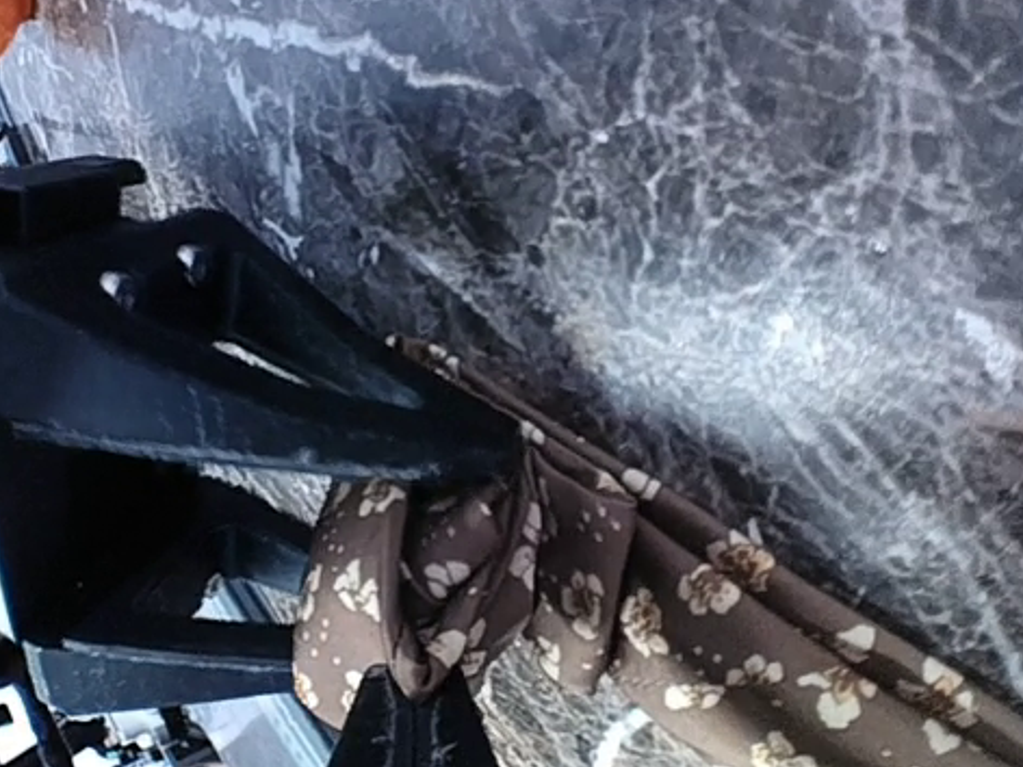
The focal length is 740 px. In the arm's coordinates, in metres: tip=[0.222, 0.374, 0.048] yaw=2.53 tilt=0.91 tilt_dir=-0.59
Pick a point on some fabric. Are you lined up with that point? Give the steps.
Fabric: pixel (846, 729)
Going straight down, the gripper lands at: (533, 615)
Error right in the picture ~ 0.048 m
Error up in the picture ~ 0.013 m (measured parallel to the ground, though from here the point appears below the landing spot)
Picture right, in the arm's axes = (cos(yaw), sin(yaw)) = (cos(2.53), sin(2.53)) = (-0.819, 0.574)
Picture up, in the arm's axes = (-sin(yaw), cos(yaw)) = (-0.574, -0.819)
Move = error right * picture right + error up * picture up = 0.048 * (-0.819, 0.574) + 0.013 * (-0.574, -0.819) = (-0.047, 0.017) m
New position = tip + move = (0.222, 0.374) + (-0.047, 0.017) = (0.175, 0.391) m
Distance to move = sqrt((-0.047)**2 + 0.017**2) = 0.050 m
Lined up (within 0.02 m)? 0.050 >= 0.02, so no
